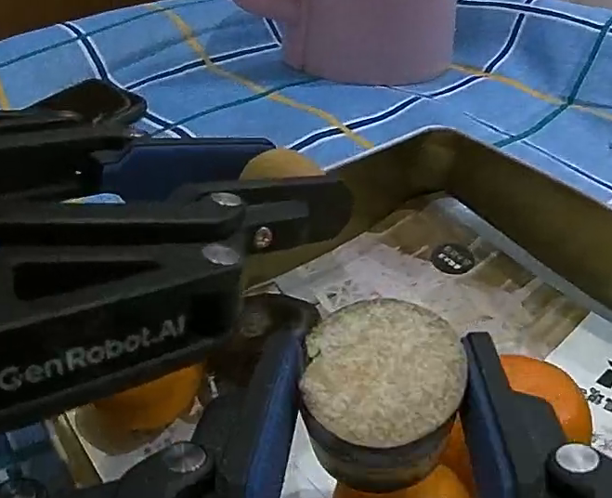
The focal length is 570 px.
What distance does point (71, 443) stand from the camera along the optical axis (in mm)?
167

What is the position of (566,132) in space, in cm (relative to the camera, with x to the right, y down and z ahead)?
(16.9, -7.5, 34.0)

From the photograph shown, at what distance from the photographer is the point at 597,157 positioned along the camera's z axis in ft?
1.036

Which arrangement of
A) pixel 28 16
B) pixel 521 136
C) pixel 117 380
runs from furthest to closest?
pixel 28 16 → pixel 521 136 → pixel 117 380

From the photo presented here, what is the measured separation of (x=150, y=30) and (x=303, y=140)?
204 mm

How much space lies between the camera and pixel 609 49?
1.195 ft

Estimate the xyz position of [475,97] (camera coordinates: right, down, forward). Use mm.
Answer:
(119, -106, 379)

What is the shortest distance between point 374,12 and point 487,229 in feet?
0.663

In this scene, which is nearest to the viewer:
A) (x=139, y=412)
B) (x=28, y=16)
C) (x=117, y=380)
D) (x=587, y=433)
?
(x=117, y=380)

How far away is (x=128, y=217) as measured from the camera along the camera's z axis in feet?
0.335

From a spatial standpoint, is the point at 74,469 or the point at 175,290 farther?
the point at 74,469

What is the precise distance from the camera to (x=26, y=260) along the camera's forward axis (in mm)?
80

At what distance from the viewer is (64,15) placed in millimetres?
950

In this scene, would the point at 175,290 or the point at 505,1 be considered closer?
the point at 175,290

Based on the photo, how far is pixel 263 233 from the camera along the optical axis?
5.20 inches

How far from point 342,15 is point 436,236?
0.674 feet

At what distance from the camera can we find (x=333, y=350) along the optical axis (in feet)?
0.370

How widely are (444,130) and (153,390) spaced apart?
0.164 metres

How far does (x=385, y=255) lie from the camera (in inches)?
9.63

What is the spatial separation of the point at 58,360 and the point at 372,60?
1.192 feet

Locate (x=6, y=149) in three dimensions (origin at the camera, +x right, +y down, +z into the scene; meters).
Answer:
(-0.077, -0.024, 0.130)

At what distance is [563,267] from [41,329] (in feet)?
0.695

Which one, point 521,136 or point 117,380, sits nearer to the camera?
point 117,380
